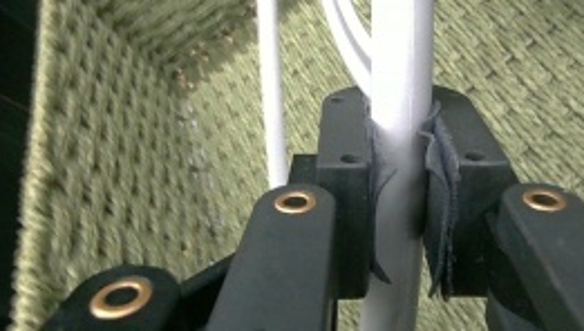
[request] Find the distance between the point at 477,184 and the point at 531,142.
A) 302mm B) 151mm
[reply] B) 151mm
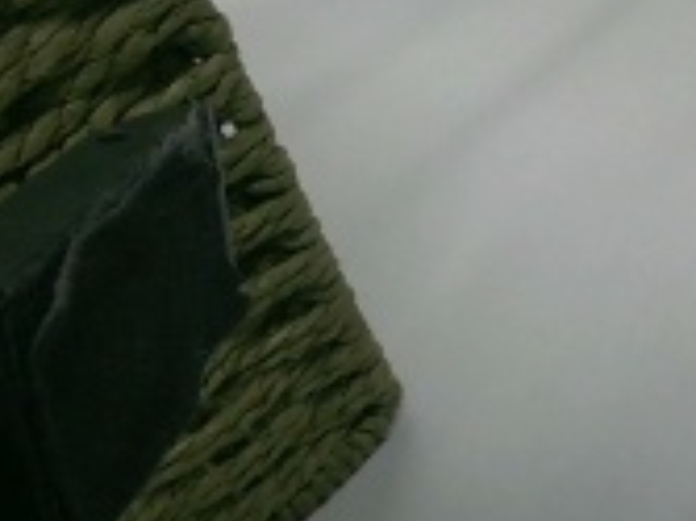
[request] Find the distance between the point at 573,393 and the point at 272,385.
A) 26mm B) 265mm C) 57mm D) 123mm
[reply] C) 57mm
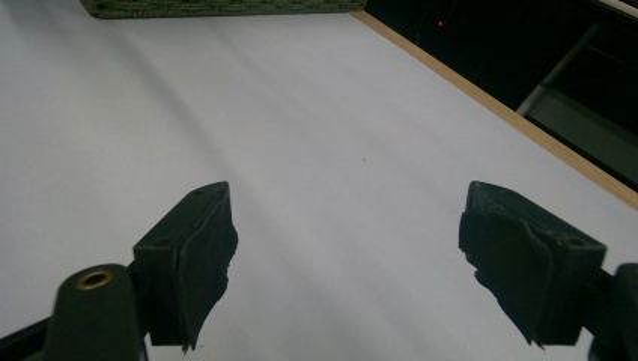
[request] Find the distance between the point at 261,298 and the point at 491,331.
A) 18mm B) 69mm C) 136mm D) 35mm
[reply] C) 136mm
